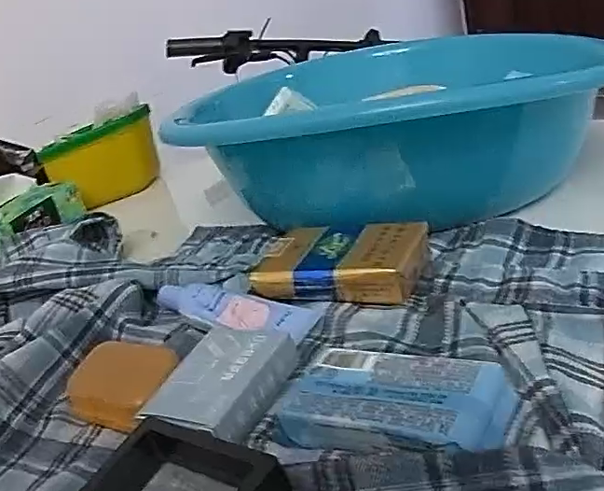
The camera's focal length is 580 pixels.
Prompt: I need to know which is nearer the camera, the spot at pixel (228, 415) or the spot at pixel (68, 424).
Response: spot at pixel (228, 415)

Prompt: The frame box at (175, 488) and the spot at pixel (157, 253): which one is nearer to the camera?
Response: frame box at (175, 488)

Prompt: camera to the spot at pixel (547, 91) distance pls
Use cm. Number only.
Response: 26.5

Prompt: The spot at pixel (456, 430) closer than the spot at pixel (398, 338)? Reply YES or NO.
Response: YES.

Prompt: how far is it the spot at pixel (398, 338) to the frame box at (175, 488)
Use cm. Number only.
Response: 12.0

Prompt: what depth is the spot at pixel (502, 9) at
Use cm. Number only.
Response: 372.9

